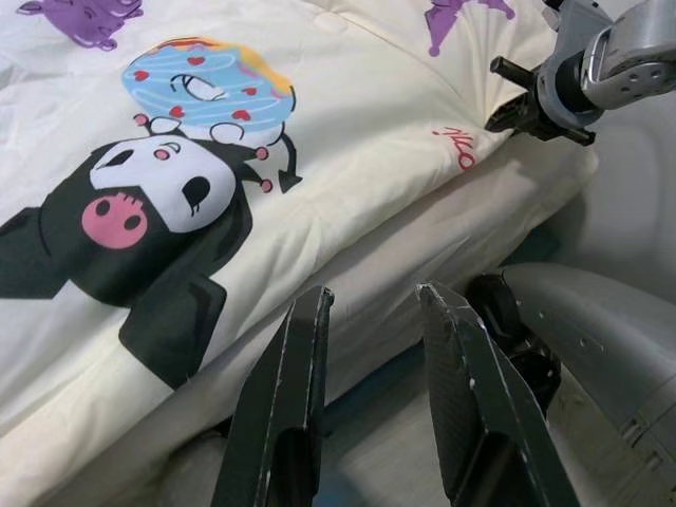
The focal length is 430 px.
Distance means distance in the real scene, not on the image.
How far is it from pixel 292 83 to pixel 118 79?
142 millimetres

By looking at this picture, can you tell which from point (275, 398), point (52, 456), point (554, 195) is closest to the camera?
point (275, 398)

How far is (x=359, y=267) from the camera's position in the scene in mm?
358

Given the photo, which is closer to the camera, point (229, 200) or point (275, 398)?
point (275, 398)

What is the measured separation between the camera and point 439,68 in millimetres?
426

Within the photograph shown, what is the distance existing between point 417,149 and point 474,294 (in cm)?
19.9

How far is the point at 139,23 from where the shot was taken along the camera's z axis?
40.7cm

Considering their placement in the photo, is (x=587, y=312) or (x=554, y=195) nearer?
(x=587, y=312)

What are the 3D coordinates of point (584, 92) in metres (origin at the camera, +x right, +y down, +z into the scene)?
(0.183, -0.120, 0.325)

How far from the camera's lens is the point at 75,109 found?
338 millimetres

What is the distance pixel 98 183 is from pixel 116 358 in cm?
11.8

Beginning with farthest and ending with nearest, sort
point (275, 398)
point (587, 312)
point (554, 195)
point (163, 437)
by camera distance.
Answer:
1. point (554, 195)
2. point (587, 312)
3. point (163, 437)
4. point (275, 398)

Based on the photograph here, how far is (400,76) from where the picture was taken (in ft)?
1.357

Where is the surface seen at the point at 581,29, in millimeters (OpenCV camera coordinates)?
(195, -181, 351)

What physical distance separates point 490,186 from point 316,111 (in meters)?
0.189

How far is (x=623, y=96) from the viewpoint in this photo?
30.9cm

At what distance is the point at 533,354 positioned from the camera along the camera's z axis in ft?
1.554

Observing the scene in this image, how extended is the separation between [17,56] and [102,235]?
8.56 inches

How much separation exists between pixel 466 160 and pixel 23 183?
352mm

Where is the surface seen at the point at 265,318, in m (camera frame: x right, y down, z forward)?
(-0.055, 0.048, 0.312)

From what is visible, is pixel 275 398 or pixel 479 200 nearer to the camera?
pixel 275 398

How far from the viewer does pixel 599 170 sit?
22.62 inches

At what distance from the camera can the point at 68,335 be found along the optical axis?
0.253 m
